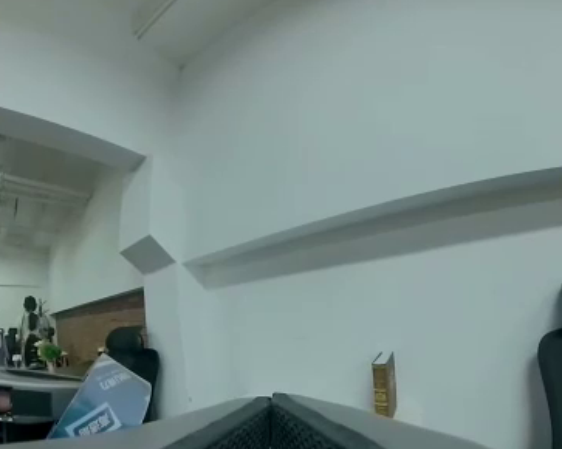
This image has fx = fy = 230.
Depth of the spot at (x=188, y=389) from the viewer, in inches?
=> ~36.4 in
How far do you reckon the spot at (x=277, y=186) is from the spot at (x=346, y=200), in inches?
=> ~11.4 in
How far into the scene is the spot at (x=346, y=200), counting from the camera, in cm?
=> ~78.9 cm
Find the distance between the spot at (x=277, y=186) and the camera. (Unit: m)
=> ~0.953 m
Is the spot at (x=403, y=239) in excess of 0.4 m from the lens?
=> yes
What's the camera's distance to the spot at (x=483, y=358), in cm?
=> ~54.4 cm
